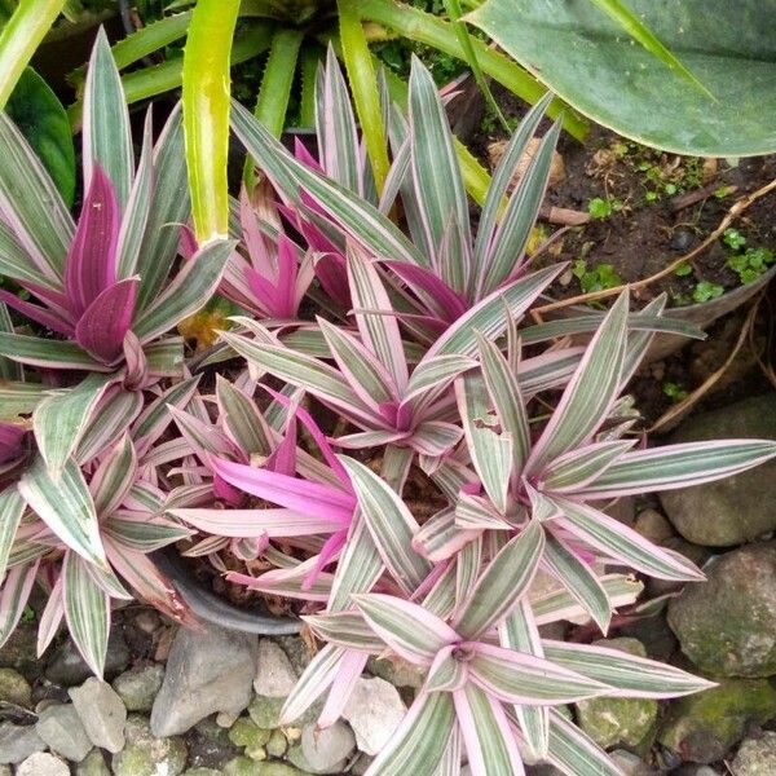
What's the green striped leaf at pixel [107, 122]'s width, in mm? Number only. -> 40
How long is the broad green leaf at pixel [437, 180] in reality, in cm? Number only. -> 20.6
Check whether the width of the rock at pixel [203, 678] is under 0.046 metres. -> No
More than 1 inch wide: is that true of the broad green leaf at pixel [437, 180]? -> Yes
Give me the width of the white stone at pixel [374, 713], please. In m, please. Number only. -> 0.077
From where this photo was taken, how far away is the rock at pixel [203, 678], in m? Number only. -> 1.364
